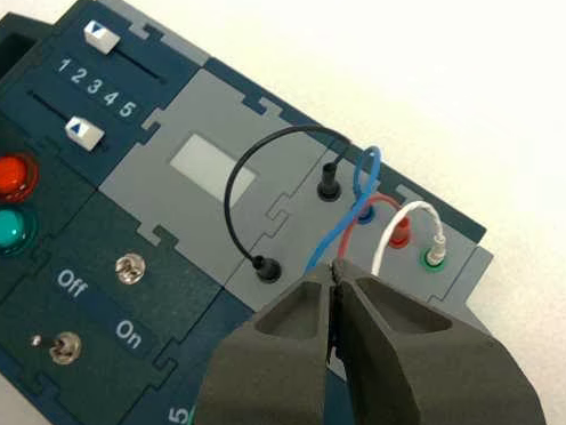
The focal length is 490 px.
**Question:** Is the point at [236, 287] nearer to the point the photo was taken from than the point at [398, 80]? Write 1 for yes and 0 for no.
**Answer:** 1

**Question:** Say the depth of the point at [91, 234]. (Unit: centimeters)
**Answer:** Depth: 28.7 centimeters.

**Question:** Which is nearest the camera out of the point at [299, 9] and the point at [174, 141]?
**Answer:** The point at [174, 141], I think.

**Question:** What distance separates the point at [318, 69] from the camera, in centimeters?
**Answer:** I'd estimate 39.4 centimeters.

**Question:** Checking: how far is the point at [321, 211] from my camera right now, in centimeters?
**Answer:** About 27.3 centimeters.

